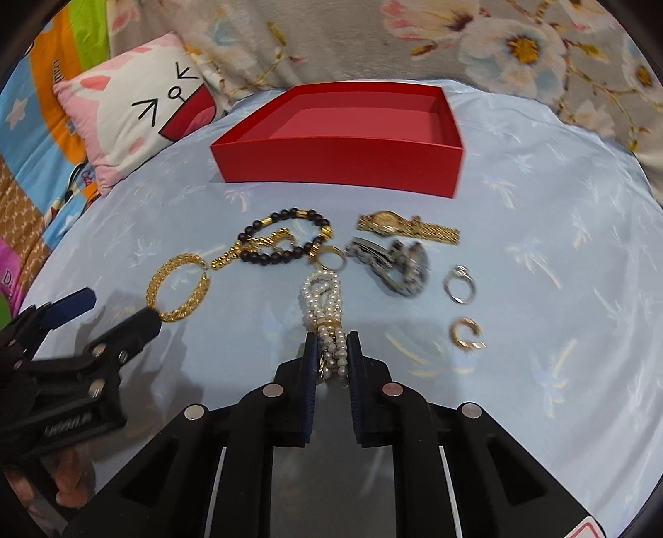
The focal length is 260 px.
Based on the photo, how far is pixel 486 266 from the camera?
0.152 m

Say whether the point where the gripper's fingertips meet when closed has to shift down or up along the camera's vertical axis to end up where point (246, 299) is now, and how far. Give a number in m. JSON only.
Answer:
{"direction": "up", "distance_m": 0.023}

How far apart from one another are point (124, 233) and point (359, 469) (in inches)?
13.18

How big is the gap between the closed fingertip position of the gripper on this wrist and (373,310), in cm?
3.2

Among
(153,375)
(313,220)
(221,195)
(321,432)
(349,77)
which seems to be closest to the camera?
(321,432)

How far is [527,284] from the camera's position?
13.8cm

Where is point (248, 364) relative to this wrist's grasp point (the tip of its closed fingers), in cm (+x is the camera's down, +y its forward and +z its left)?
(1.1, 0.1, 4.8)

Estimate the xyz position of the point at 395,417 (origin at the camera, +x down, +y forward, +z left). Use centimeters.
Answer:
(4.1, 6.6, -1.8)

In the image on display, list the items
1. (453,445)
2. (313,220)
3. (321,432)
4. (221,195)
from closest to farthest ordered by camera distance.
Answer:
(453,445), (321,432), (313,220), (221,195)

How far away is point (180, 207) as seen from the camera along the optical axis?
0.793ft

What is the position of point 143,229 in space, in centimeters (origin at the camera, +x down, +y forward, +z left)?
(-5.5, 22.9, 21.4)

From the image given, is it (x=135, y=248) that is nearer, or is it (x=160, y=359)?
(x=160, y=359)

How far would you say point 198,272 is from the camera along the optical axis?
0.580ft

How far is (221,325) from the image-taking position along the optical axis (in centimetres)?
14.7

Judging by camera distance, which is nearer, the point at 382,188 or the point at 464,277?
the point at 464,277

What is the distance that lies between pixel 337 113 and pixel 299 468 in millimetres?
429

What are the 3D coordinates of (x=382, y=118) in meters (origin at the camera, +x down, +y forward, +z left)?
(-0.234, 0.317, -0.073)

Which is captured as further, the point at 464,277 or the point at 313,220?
the point at 313,220

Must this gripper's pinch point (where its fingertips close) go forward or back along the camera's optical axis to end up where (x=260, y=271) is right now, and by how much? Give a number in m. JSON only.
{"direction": "forward", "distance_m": 0.041}

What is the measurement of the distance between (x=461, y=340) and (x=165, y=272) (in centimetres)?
21.8

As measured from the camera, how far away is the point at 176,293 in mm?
167

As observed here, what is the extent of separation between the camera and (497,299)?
136 millimetres

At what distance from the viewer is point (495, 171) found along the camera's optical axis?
0.220 meters

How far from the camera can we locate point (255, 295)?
0.159 metres

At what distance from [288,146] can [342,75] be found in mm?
380

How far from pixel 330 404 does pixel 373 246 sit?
0.096 m

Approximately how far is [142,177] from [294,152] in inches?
13.63
